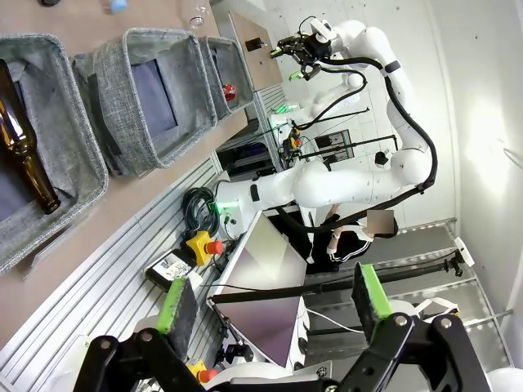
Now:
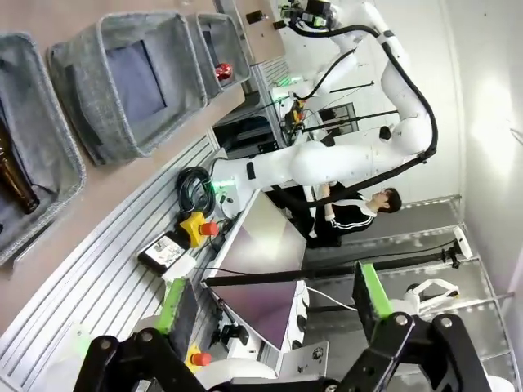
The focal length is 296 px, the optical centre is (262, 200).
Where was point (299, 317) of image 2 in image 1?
[300, 339]
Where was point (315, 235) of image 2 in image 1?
[312, 261]
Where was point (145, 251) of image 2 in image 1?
[152, 267]
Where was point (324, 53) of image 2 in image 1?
[321, 82]
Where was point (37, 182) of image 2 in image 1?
[57, 185]
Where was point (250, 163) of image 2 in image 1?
[254, 185]
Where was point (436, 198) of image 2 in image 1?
[432, 222]
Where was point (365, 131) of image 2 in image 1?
[361, 157]
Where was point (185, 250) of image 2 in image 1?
[191, 267]
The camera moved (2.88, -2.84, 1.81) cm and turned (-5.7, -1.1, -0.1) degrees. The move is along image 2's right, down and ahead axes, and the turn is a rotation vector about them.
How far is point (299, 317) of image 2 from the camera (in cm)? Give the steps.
In image 1: (300, 339)
Lens distortion: too large to triangulate
Estimated depth ≈ 134.2 cm
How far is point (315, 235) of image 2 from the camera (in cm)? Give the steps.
In image 1: (312, 261)
Lens distortion: small
Corrected for the turn = (312, 261) rotated by (5.7, 1.1, 0.1) degrees = (317, 231)
Parallax in y = 231 − 235 = -4 px, too small to triangulate
Estimated depth ≈ 271.7 cm
